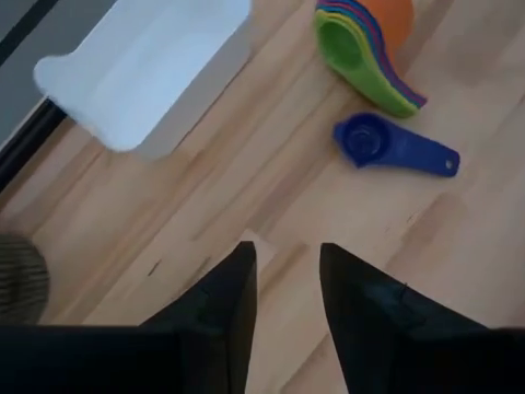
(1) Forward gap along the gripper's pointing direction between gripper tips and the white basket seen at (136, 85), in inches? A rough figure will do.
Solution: About 13 in, forward only.
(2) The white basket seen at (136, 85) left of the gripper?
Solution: yes
